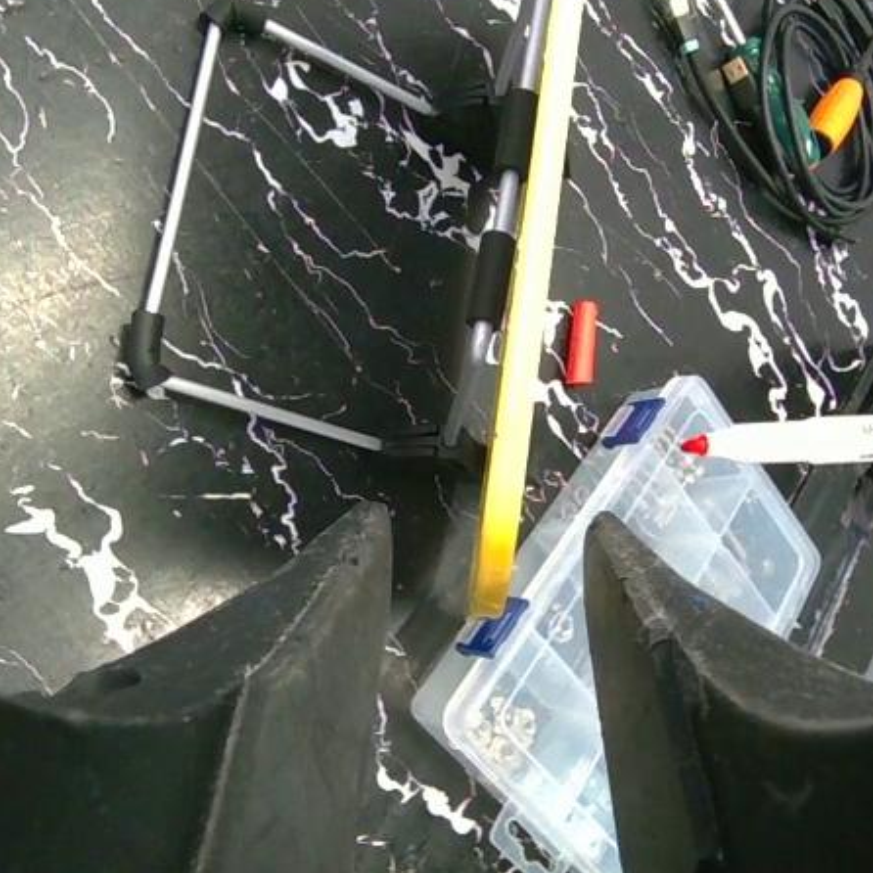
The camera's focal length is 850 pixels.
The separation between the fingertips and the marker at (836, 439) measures 0.079 meters.
